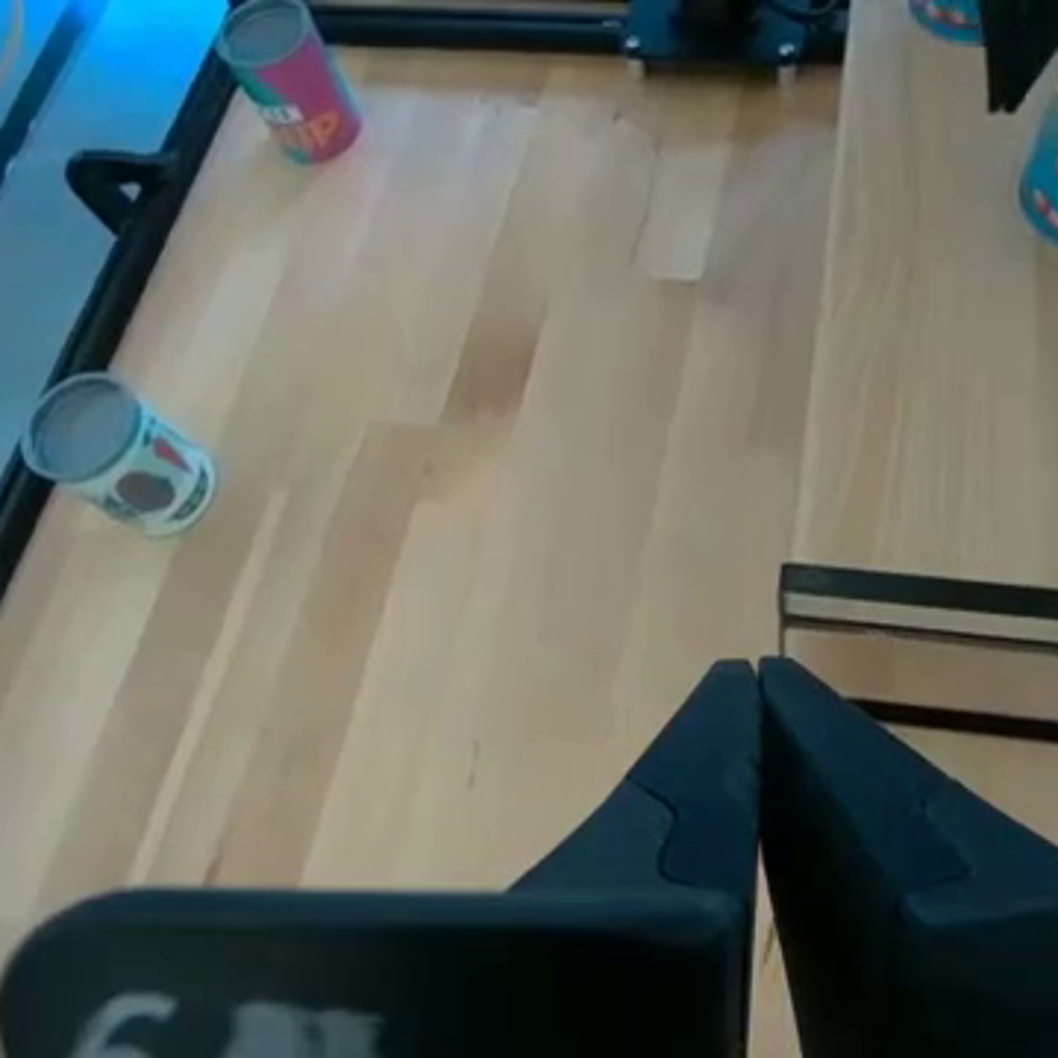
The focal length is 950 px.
The estimated depth of the silver-topped can at (104,445) from the camera is 0.512 m.
The estimated width of the silver-topped can at (104,445) is 0.060 m.
